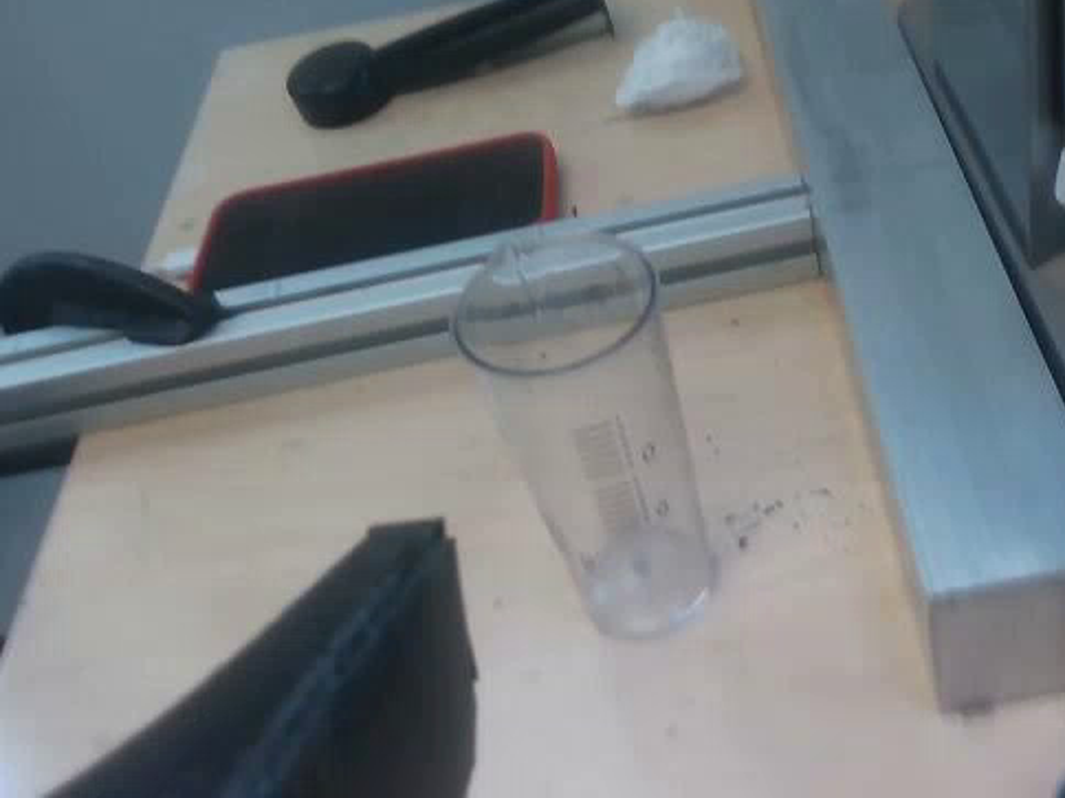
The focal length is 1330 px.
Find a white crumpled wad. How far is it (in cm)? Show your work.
Pixel: (678, 67)
Edges: (624, 72), (738, 49)
Apparent span = √((738 - 624)² + (72 - 49)²) = 116 px
Actual span ≈ 5.3 cm
Depth = focal length × actual span / apparent span = 1330 × 5.3 / 116 = 60.8 cm
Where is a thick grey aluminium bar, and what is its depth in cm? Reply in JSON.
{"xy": [883, 249], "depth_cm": 42.4}
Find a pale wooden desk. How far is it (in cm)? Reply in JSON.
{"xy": [267, 511], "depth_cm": 45.7}
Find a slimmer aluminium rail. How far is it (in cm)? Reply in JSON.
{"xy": [394, 304], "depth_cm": 48.4}
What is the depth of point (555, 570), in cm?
41.6
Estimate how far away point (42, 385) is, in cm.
48.6
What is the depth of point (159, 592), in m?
0.437
